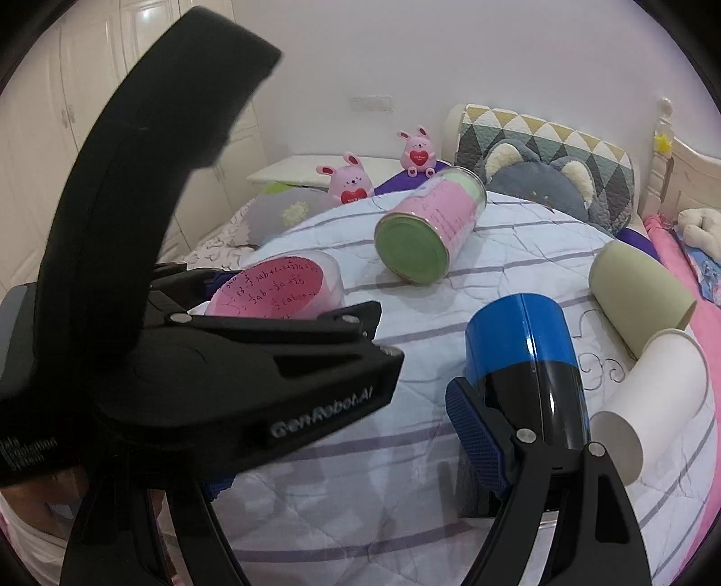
**Question:** Is the camera more than 60 mm away from the surface at [217, 277]? (yes/no)
**Answer:** yes

**Question:** Based on this photo, what's the distance between the surface at [217, 277] and the surface at [513, 434]? Answer in millimetres. No need to be exact.
**Answer:** roughly 154 mm

**Question:** depth check: the surface at [284, 183] beyond the surface at [513, 434]? (yes/no)
**Answer:** yes

**Question:** does the surface at [315, 243] sit closer to the lens than the surface at [267, 184] does
(yes/no)
**Answer:** yes

**Question:** I'm trying to tell which is farther from the camera, the surface at [403, 305] or the surface at [328, 404].
**Answer:** I think the surface at [403, 305].

